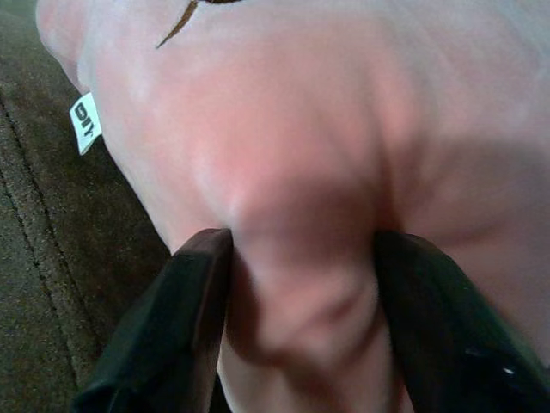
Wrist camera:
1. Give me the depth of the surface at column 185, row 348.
Roughly 6.1 centimetres from the viewpoint.
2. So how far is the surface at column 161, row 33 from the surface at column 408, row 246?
roughly 9.7 centimetres
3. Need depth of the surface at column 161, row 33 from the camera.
Roughly 10.9 centimetres from the viewpoint.
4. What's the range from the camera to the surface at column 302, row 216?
About 8.3 centimetres.
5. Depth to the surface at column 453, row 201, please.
That's 9.7 centimetres.
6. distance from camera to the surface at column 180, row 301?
The surface at column 180, row 301 sits about 6.6 centimetres away.
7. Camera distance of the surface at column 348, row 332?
It's roughly 8.2 centimetres from the lens.
